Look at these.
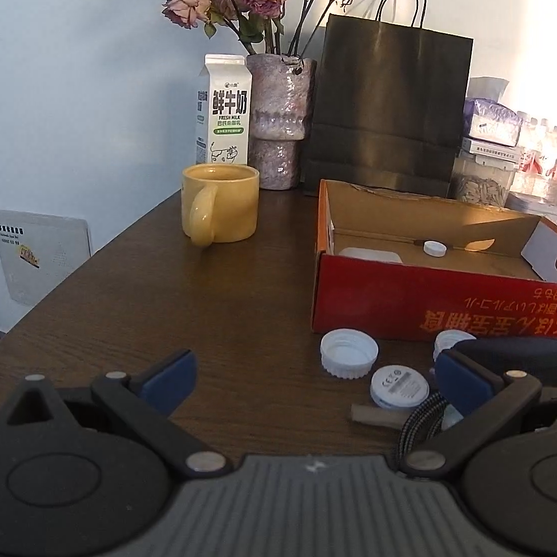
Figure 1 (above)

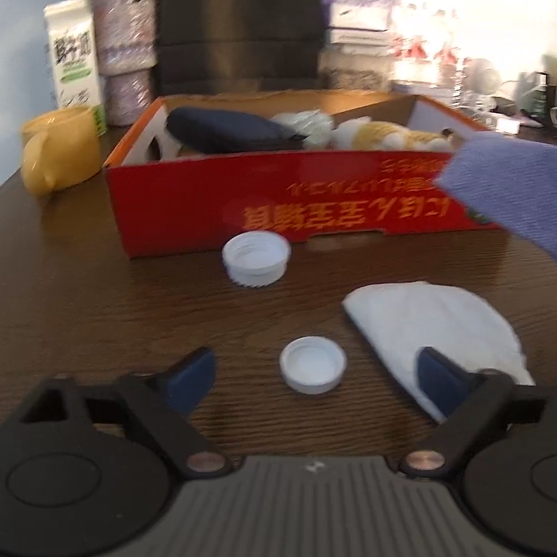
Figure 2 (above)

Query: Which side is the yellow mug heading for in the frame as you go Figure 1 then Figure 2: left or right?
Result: left
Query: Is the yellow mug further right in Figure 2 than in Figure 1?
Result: no
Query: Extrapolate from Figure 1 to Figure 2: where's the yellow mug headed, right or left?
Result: left
